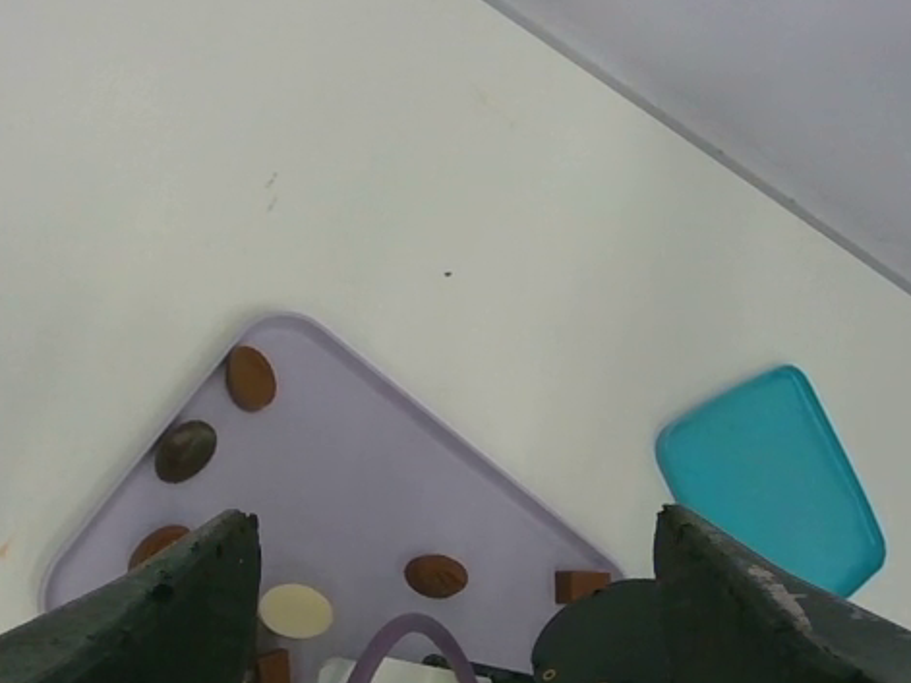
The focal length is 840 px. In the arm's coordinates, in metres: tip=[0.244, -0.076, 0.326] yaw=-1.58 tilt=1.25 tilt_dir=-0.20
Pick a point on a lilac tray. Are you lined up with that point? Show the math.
Lilac tray: pixel (364, 484)
Spot straight below the gripper: (149, 638)
Error right in the picture ~ 0.110 m
Error up in the picture ~ 0.090 m
Picture right, in the arm's axes = (cos(yaw), sin(yaw)) = (cos(-1.58), sin(-1.58)) = (-0.009, -1.000)
Picture up, in the arm's axes = (-sin(yaw), cos(yaw)) = (1.000, -0.009)
Move = error right * picture right + error up * picture up = 0.110 * (-0.009, -1.000) + 0.090 * (1.000, -0.009) = (0.089, -0.111) m
Target = tip + move = (0.244, -0.076) + (0.089, -0.111) = (0.333, -0.187) m
Length of the move = sqrt(0.089**2 + (-0.111)**2) = 0.142 m
Lined up (within 0.02 m)? 0.142 >= 0.02, so no
